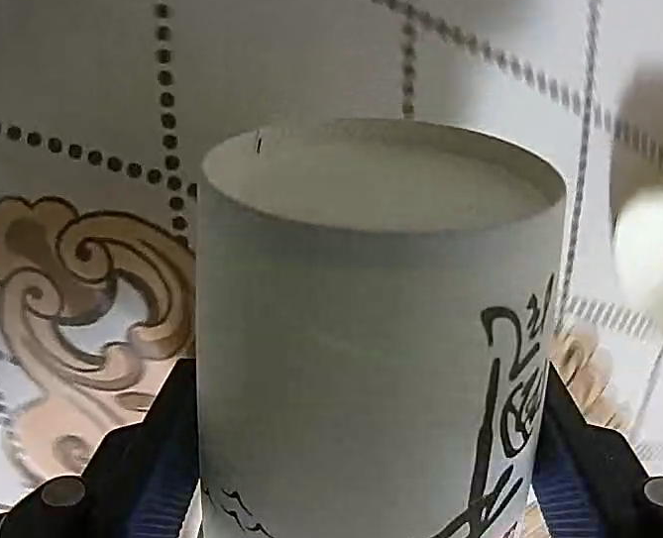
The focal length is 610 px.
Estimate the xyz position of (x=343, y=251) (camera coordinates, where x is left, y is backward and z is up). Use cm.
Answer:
(-0.1, -6.8, 0.2)

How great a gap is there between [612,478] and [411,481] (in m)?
0.030

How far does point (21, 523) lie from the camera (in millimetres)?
68

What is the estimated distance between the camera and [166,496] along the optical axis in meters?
0.089

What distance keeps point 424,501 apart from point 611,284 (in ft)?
0.417

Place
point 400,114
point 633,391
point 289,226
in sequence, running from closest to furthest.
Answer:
point 289,226 → point 400,114 → point 633,391

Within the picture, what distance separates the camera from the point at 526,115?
0.139 m

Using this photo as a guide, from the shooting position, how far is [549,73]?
0.135 meters

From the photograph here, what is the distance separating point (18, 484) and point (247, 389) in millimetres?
108

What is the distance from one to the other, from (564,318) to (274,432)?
12.7cm

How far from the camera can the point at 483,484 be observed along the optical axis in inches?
3.30

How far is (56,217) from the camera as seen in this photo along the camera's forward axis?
116mm

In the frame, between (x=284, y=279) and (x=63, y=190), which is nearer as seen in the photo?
(x=284, y=279)

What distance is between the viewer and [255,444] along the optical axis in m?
0.082

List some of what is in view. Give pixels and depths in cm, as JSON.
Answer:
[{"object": "white paper cup", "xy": [367, 384], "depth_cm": 7.3}]

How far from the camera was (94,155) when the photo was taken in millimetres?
113

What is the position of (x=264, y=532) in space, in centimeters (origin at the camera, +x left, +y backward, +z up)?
(1.1, -8.7, -4.0)

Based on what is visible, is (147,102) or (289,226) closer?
(289,226)
